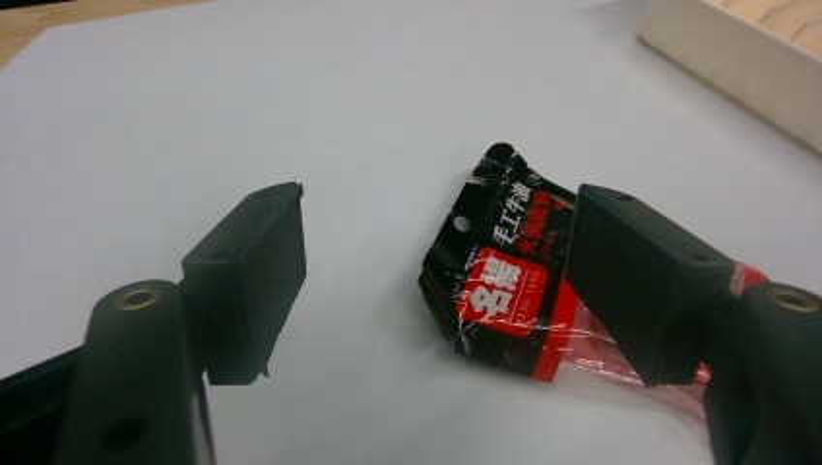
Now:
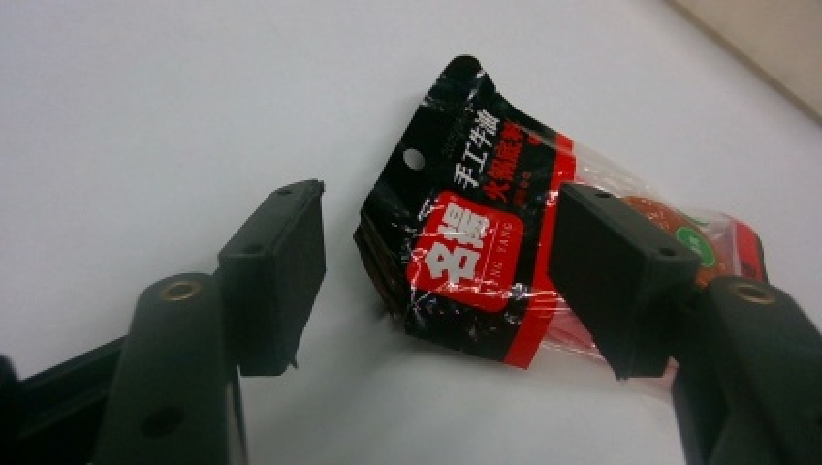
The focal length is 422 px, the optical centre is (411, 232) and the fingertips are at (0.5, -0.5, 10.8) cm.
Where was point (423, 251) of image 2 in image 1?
[469, 292]
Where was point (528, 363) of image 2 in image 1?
[551, 378]
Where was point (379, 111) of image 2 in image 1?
[436, 186]
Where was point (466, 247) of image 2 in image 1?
[501, 289]
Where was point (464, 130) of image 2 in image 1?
[501, 200]
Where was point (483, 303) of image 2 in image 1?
[514, 331]
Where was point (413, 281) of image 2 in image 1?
[461, 314]
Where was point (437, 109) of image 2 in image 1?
[480, 185]
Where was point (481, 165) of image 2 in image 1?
[515, 226]
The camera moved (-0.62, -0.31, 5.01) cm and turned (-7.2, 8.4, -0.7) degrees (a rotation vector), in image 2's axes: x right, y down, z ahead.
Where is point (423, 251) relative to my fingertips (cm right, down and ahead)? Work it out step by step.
Same point in image 1: (469, 292)
Lens distortion: small
Corrected for the turn = (469, 292) rotated by (7.2, -8.4, 0.7) degrees = (406, 238)
Shift in x = 406 - 423 = -17 px
Pixels from centre = 406 - 411 = -5 px
Depth = (focal length · move right - pixels from centre · move ahead) / shift = (422 · (-0.62) - (-5) · 5.01) / (-17) = (-261.64 - (-25.05)) / (-17) = -236.59 / (-17) = 13.9 cm
Right of the camera = (x - centre x) · depth / focal length = (423 - 411) · 13.9 / 422 = 0.4 cm
Down from the camera = (y - centre y) · depth / focal length = (251 - 232) · 13.9 / 422 = 0.6 cm
Offset = (right, down, depth) - fingertips = (0.4, 0.6, 13.9) - (0.5, -0.5, 10.8) = (-0.1, 1.1, 3.1) cm
Would the fingertips close on that exact spot? no
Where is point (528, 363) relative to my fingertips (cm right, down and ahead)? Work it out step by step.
Same point in image 1: (551, 378)
Lens distortion: small
Corrected for the turn = (551, 378) rotated by (7.2, -8.4, 0.7) degrees = (480, 318)
Shift in x = 480 - 528 = -48 px
Pixels from centre = 480 - 411 = 69 px
Depth = (focal length · move right - pixels from centre · move ahead) / shift = (422 · (-0.62) - 69 · 5.01) / (-48) = (-261.64 - 345.69) / (-48) = -607.33 / (-48) = 12.7 cm
Right of the camera = (x - centre x) · depth / focal length = (528 - 411) · 12.7 / 422 = 3.5 cm
Down from the camera = (y - centre y) · depth / focal length = (363 - 232) · 12.7 / 422 = 3.9 cm
Offset = (right, down, depth) - fingertips = (3.5, 3.9, 12.7) - (0.5, -0.5, 10.8) = (3.0, 4.4, 1.9) cm
Would the fingertips close on that exact spot? no
